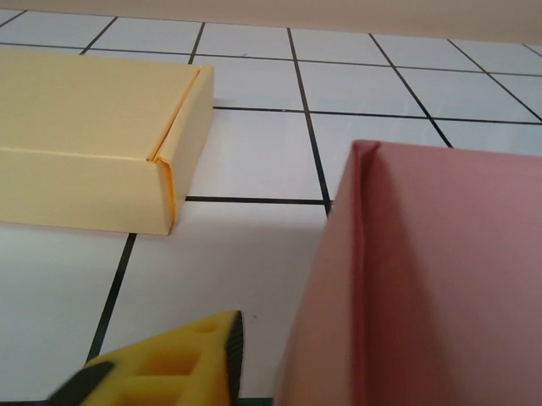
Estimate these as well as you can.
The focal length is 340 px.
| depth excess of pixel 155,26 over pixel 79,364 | 253 millimeters |
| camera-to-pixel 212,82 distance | 213 millimeters |
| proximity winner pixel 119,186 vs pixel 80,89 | pixel 119,186 |
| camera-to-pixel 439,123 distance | 261 millimeters |
